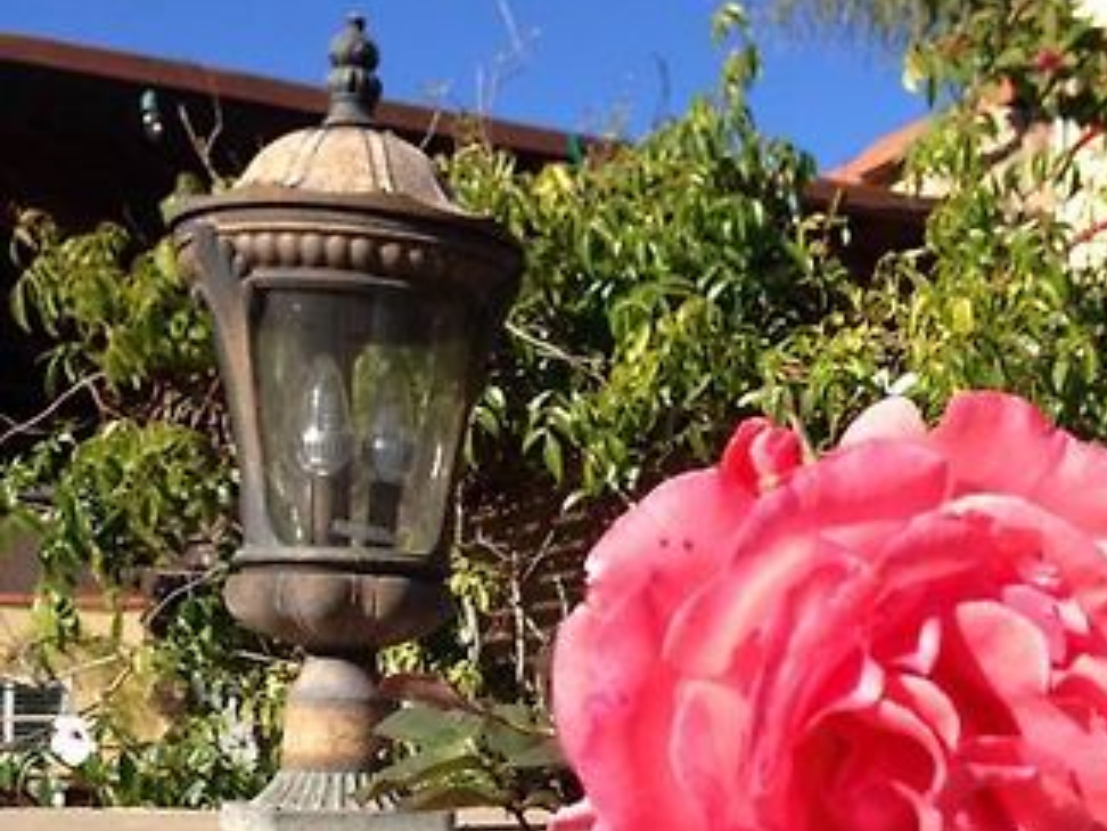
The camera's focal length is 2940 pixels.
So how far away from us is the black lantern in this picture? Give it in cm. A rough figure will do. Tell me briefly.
It's 172 cm away.

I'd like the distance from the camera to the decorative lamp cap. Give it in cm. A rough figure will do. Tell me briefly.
Estimated at 179 cm.

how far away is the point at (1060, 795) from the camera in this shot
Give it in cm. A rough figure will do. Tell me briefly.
It's roughly 90 cm from the lens.

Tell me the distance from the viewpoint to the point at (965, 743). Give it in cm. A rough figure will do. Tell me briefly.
The camera is 90 cm from the point at (965, 743).

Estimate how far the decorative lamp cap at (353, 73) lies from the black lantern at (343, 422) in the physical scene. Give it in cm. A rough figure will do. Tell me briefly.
I'd say 23 cm.

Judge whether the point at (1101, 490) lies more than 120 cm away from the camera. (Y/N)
N.

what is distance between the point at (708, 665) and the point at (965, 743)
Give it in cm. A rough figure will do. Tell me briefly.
Estimated: 8 cm.

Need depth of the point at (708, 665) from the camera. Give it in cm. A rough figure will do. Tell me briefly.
It's 89 cm away.

